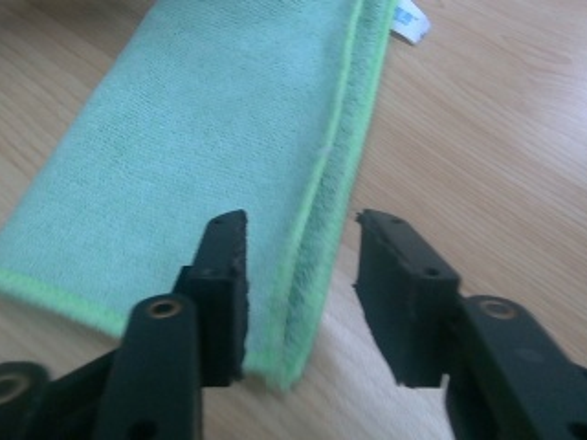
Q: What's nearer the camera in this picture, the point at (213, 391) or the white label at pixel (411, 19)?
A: The point at (213, 391).
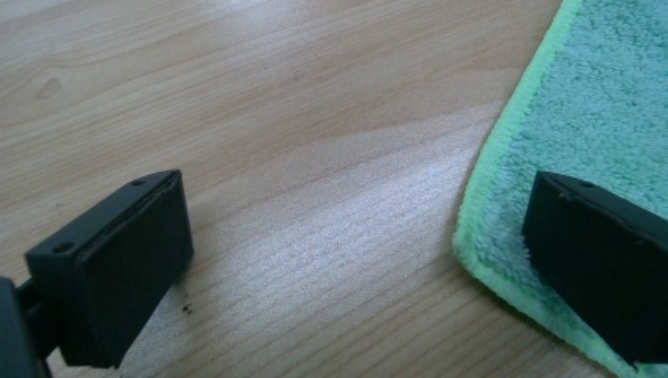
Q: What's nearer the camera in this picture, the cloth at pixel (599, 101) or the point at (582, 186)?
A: The point at (582, 186).
